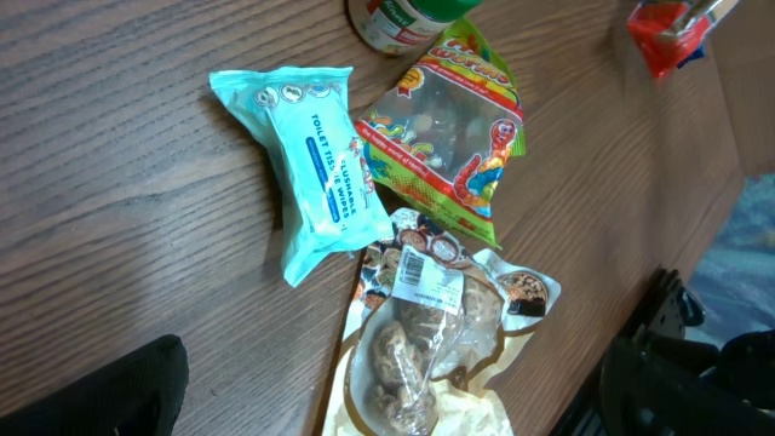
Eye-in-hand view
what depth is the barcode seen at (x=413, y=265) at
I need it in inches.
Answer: Roughly 10.9 inches.
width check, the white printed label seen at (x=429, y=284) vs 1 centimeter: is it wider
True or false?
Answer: True
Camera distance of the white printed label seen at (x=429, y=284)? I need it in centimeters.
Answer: That's 27.2 centimeters.
